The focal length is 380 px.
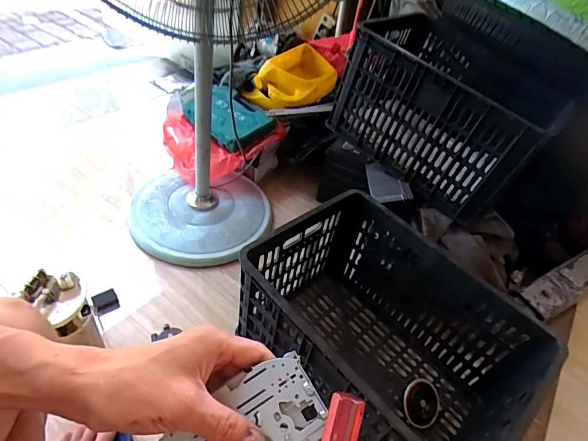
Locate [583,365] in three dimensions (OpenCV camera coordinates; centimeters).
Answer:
(70.2, 35.1, 92.8)

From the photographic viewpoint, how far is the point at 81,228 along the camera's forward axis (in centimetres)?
102.5

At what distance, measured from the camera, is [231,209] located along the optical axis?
1072mm

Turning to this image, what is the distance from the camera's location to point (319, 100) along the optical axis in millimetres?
1236

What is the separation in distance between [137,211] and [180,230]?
0.14 metres

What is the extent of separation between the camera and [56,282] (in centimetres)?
63.9

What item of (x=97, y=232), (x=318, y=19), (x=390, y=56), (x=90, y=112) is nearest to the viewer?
(x=390, y=56)

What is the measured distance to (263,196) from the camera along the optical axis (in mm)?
1155

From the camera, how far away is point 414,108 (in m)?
0.84

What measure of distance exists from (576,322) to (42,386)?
46.92 inches

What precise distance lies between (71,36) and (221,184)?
4.050ft

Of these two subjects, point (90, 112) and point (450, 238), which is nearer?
point (450, 238)

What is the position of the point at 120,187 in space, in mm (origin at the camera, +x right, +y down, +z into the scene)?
(-500, -95, 1100)

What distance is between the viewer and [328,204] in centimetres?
80.2

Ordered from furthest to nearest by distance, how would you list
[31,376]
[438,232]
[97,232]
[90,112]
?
[90,112], [97,232], [438,232], [31,376]

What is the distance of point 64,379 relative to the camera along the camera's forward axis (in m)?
0.24

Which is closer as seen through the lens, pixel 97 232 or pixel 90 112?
pixel 97 232

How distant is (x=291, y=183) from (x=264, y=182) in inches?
3.44

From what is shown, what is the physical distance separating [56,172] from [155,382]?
1.03m

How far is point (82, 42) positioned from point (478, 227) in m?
1.77

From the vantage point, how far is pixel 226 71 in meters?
1.22

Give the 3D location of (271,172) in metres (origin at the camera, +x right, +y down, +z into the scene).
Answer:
(-0.072, -0.154, 1.224)

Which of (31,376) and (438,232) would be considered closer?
(31,376)
